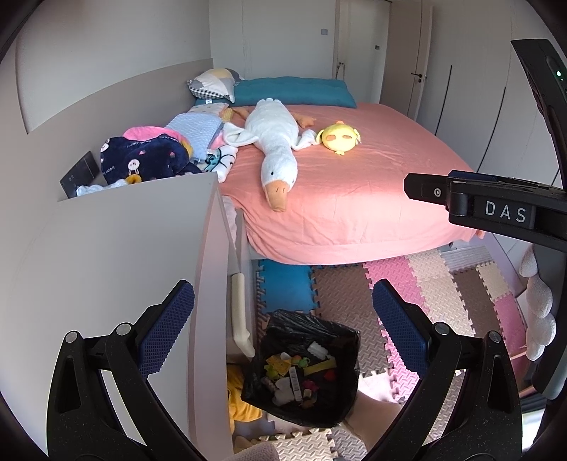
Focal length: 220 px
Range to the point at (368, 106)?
181.2 centimeters.

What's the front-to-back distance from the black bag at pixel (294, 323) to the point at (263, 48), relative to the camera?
132.8 centimeters.

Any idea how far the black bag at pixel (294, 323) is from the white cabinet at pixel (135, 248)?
62.0 centimeters.

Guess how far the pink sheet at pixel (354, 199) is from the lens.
83.2 centimeters.

